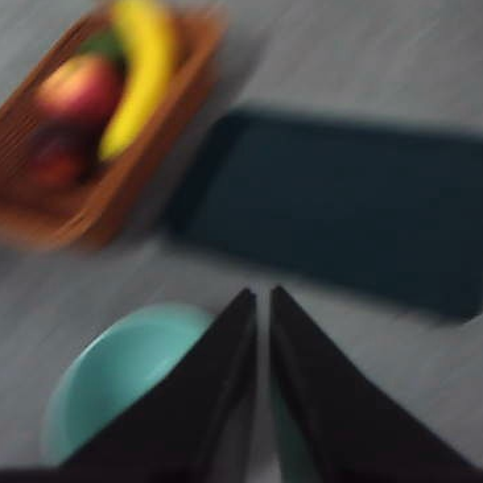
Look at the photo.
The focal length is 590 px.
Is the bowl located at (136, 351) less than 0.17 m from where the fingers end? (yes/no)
No.
